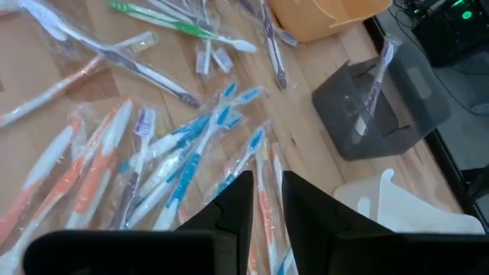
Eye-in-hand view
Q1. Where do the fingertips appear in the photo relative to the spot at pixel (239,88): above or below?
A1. Below.

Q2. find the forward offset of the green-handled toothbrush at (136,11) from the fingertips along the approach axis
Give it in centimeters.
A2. ~23.1 cm.

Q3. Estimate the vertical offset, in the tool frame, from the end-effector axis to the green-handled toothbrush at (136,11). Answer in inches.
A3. 3.7 in up.

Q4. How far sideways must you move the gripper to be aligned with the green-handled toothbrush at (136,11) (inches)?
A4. 5.5 in left.

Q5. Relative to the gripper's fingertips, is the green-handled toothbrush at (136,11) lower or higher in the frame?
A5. Higher.

